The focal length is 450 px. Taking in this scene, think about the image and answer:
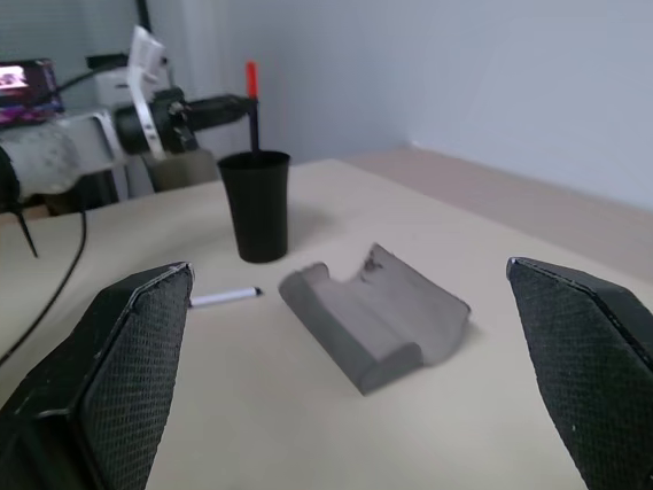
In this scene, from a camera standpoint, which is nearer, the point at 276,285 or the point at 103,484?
the point at 103,484

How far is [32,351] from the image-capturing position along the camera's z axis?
38.7 centimetres

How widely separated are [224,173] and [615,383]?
44.5cm

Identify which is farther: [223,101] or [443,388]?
[223,101]

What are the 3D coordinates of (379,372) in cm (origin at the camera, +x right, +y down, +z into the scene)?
(4.0, 9.6, 34.1)

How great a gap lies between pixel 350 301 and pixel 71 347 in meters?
0.393

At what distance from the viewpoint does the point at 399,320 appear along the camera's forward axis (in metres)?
0.412

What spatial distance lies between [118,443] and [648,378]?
0.073 metres

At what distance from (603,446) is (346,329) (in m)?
0.299

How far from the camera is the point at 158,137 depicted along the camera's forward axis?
433mm

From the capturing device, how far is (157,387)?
0.248ft

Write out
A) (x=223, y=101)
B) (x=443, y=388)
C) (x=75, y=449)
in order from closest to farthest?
1. (x=75, y=449)
2. (x=443, y=388)
3. (x=223, y=101)

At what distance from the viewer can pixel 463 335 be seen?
39.9 centimetres

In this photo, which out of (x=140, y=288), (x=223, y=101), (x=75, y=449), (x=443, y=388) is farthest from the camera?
(x=223, y=101)

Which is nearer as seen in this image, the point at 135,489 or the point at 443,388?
the point at 135,489

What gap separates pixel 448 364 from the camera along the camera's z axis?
0.367 m

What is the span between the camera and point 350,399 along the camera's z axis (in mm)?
336

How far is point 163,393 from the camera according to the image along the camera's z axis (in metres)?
0.079

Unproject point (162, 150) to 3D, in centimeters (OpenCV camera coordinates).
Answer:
(-16.3, -9.3, 44.3)

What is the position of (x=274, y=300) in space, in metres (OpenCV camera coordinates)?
(-0.053, 0.056, 0.460)

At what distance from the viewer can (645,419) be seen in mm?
62

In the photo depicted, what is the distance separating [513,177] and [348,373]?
1.892ft
